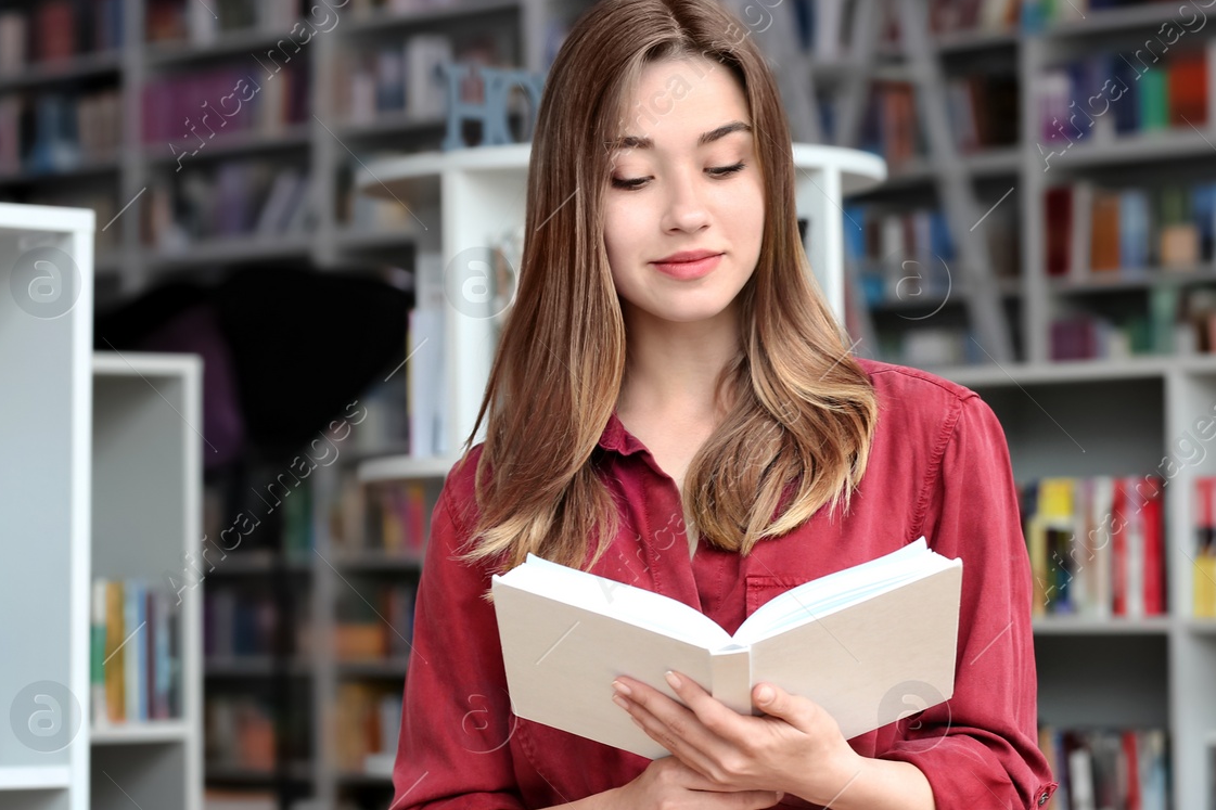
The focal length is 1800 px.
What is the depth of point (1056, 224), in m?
6.066
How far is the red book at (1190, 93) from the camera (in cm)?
589.8
